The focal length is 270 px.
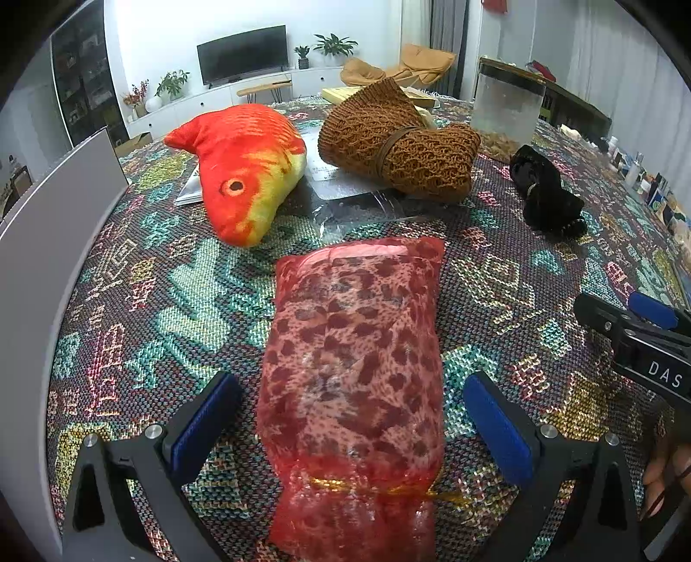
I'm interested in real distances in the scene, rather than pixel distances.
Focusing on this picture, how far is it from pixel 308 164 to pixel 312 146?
0.044 m

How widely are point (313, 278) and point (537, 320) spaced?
12.9 centimetres

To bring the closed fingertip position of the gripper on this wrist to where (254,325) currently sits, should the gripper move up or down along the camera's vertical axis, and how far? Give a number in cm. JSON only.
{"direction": "up", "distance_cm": 2.0}

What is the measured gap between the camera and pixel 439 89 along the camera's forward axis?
69.98 inches

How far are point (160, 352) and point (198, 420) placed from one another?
0.069 m

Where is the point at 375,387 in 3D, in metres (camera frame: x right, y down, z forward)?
(0.007, 0.023, 0.067)

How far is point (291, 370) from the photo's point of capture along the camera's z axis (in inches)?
2.81

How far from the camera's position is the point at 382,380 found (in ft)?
0.224

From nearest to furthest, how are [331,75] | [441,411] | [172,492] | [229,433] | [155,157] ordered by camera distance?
[172,492], [441,411], [229,433], [155,157], [331,75]

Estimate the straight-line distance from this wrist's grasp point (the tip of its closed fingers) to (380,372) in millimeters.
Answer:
64

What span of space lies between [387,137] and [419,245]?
90mm

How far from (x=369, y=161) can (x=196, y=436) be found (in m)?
0.175

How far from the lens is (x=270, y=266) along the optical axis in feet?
0.500

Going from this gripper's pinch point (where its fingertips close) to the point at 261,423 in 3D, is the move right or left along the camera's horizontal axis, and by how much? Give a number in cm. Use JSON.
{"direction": "left", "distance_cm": 2.6}

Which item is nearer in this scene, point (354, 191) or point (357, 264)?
point (357, 264)

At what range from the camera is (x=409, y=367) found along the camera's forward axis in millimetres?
73

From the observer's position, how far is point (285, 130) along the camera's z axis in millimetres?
166

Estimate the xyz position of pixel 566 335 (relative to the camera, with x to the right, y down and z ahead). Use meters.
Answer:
(0.131, 0.023, 0.120)

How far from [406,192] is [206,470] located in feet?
0.640

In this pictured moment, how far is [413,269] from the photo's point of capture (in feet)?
0.324

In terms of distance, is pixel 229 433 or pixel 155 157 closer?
pixel 229 433

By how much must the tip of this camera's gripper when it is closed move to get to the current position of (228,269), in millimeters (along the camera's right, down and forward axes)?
(-74, -52, 21)

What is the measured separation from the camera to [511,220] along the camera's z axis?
18.3cm

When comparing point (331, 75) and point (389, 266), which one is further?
point (331, 75)

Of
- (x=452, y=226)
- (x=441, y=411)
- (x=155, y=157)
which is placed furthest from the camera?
(x=155, y=157)

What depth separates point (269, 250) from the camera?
0.525 ft

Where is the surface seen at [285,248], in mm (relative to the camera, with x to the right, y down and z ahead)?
(-40, -30, 161)
